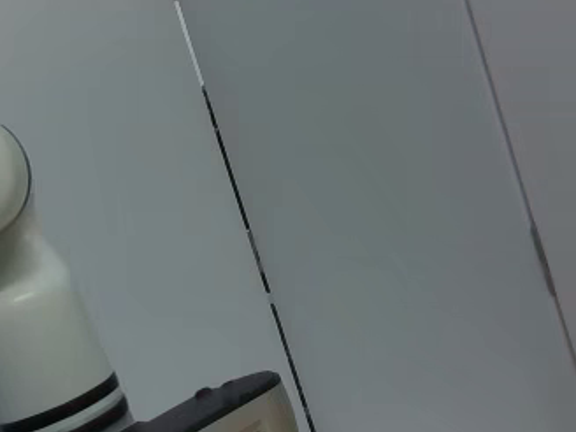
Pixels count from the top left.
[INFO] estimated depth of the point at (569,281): 69.4 cm
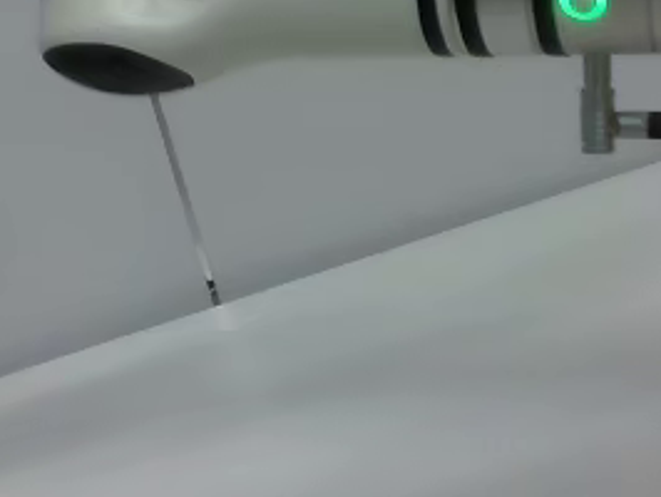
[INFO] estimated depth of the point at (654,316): 68.9 cm
